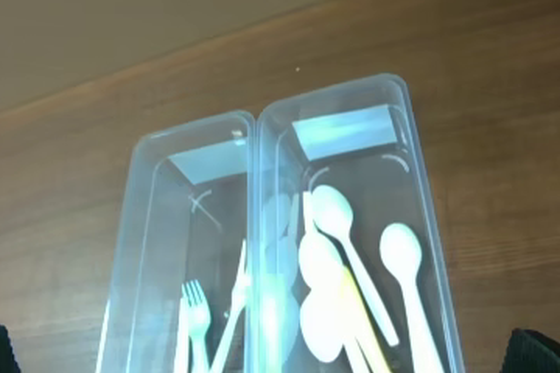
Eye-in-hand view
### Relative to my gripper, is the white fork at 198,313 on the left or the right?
left

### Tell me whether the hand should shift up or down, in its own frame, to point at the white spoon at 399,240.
down

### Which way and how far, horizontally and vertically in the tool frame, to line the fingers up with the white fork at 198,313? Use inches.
left by 2.3 inches and down by 10.1 inches

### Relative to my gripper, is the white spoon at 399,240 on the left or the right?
right

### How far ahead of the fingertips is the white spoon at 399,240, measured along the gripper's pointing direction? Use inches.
11.8 inches

